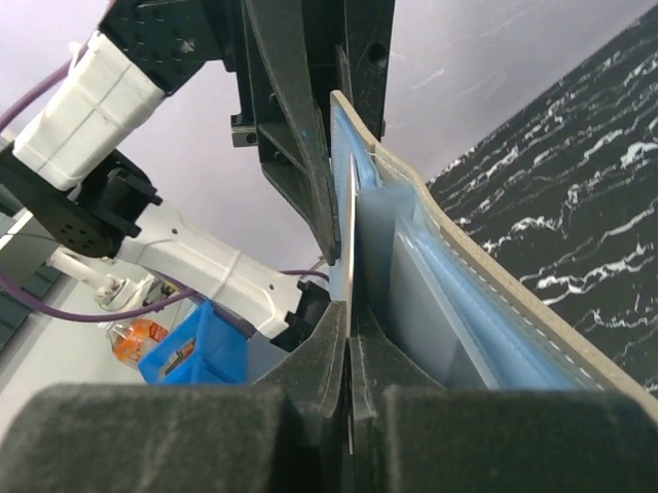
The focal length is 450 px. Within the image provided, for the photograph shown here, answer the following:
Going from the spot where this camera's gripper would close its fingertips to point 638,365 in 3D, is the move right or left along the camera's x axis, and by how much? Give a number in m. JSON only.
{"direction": "right", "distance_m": 0.255}

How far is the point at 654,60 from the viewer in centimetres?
57.9

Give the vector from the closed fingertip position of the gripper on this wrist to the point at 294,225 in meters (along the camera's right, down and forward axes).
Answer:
(-0.069, -0.059, 0.686)

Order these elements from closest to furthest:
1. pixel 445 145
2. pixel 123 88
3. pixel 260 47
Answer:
pixel 260 47, pixel 123 88, pixel 445 145

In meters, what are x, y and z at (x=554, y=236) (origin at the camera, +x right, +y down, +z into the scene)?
(0.267, -0.012, 0.511)

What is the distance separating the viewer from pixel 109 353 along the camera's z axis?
2.538 m

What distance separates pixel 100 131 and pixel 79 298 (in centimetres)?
253.7

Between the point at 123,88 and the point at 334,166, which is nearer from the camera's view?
the point at 334,166

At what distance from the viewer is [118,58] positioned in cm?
29.6

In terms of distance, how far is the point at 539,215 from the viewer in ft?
1.802

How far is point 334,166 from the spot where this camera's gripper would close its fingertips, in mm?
57

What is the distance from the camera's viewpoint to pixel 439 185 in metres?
0.761

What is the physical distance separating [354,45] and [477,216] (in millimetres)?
506

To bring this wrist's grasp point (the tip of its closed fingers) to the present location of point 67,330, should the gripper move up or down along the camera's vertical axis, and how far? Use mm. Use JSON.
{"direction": "down", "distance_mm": 445}

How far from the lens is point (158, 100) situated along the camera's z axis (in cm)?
32.0

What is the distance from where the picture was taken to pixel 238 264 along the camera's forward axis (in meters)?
0.498

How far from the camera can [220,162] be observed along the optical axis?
0.761 m

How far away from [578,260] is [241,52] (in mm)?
419

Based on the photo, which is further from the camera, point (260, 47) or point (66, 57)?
point (66, 57)

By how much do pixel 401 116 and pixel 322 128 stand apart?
1.964 ft

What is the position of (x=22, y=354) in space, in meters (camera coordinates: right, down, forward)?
(-1.542, 0.547, 2.308)

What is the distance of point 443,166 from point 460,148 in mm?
42

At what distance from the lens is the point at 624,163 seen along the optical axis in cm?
50.4

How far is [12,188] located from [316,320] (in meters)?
0.391

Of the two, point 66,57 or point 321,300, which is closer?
point 321,300

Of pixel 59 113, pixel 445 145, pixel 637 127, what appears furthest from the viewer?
pixel 445 145

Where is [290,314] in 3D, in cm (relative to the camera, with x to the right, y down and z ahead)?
(-4.3, 7.8, 51.2)
